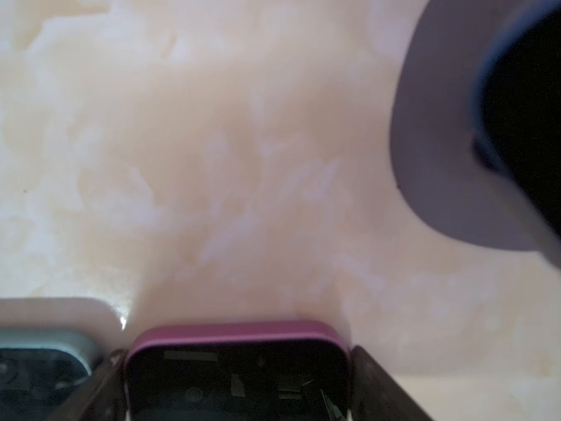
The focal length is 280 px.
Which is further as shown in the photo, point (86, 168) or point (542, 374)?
point (542, 374)

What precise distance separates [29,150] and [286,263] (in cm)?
8.5

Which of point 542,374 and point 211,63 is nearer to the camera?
point 211,63

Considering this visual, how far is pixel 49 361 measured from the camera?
0.07 m

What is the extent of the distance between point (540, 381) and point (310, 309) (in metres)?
0.09

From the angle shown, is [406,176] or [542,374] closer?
[406,176]

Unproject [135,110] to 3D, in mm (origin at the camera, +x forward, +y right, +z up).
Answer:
(74, -42, 27)

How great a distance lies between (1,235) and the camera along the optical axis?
0.07 meters

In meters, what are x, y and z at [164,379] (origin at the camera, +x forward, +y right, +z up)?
(0.082, -0.036, -0.049)

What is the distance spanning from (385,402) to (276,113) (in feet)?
0.25

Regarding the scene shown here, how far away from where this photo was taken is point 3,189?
0.235 feet

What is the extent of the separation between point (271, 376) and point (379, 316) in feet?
0.14

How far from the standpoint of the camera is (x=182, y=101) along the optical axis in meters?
0.08

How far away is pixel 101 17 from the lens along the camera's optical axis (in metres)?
0.07

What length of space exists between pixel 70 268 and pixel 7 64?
59mm

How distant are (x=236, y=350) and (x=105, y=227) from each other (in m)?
0.05

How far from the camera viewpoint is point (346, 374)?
0.09 m

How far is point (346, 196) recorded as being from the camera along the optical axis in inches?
3.57

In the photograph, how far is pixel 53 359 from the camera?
74mm

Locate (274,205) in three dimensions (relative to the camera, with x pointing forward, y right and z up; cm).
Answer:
(8.7, -0.3, 0.1)

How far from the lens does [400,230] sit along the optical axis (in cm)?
9.6
